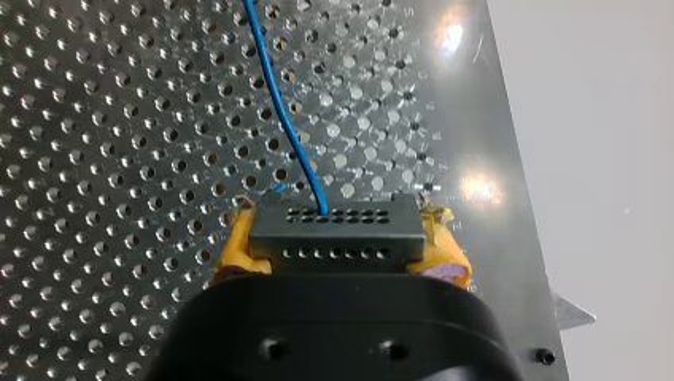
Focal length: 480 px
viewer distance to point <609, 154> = 0.334 m.
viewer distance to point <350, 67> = 0.309 m.
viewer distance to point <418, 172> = 0.318 m.
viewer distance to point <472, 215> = 0.321 m.
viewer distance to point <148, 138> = 0.304 m.
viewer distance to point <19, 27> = 0.295 m.
